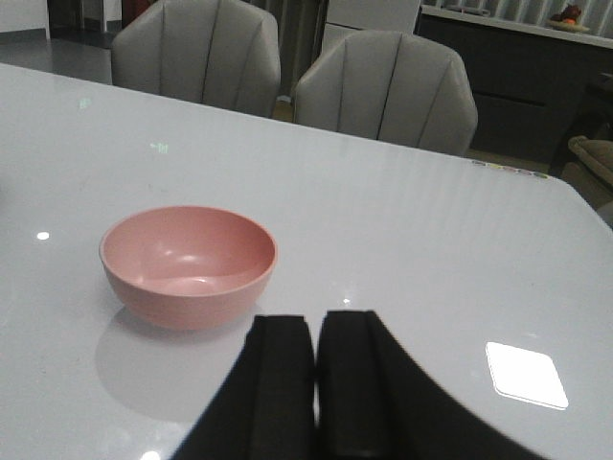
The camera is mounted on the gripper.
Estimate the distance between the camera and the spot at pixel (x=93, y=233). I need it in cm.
about 46.8 cm
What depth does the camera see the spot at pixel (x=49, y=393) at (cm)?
about 30.0 cm
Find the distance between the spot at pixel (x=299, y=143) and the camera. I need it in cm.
about 81.4 cm
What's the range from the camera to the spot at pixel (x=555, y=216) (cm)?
about 70.3 cm
